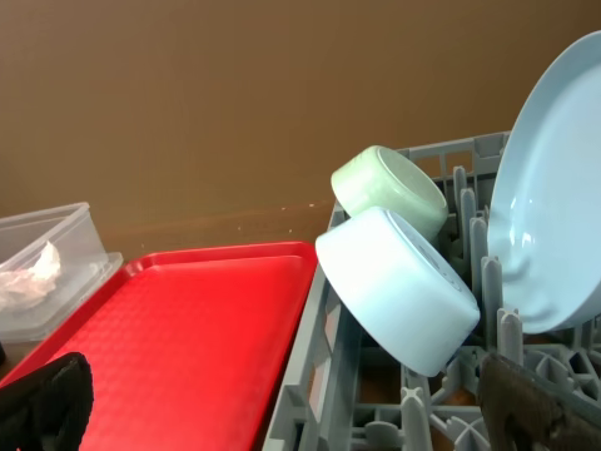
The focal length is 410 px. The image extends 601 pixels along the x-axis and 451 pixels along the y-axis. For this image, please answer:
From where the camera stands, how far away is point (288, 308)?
0.41 meters

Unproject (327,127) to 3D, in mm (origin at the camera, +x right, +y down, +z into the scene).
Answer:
(38, -142, 589)

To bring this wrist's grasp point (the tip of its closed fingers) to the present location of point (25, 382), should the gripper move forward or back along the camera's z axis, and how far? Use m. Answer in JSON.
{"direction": "back", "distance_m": 0.023}

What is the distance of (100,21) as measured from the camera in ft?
1.91

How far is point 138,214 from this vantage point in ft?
2.42

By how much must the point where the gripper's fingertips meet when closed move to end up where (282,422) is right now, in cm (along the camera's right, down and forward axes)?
(-0.5, 5.9, 9.7)

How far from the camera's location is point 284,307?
1.374ft

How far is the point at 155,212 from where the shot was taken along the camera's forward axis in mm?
725

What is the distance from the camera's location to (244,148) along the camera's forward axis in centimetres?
63.2

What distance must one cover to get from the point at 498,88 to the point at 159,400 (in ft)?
1.73

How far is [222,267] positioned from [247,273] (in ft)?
0.16

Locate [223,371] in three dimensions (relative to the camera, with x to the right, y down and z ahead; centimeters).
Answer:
(-6.9, 13.0, 35.9)

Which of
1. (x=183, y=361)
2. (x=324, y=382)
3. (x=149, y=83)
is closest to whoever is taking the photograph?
(x=324, y=382)

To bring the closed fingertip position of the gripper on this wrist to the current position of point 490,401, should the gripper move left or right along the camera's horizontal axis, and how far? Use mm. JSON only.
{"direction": "right", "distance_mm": 46}

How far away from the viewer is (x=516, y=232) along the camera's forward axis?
0.34m

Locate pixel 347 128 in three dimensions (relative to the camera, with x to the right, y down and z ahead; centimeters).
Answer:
(6.7, -13.9, 58.5)

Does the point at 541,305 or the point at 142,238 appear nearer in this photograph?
the point at 541,305

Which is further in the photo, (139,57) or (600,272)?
(139,57)

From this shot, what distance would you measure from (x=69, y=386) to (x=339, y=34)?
0.54 meters

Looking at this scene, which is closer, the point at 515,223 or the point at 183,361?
the point at 515,223

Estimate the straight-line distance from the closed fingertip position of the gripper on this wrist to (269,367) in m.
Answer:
0.27

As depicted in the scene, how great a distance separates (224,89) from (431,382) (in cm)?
48.0

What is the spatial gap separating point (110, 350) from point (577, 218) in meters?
0.44

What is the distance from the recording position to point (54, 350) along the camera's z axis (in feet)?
1.47

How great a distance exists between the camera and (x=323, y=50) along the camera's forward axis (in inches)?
21.27

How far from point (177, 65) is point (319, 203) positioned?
0.29 meters

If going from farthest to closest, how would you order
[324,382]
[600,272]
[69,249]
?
[69,249] → [324,382] → [600,272]
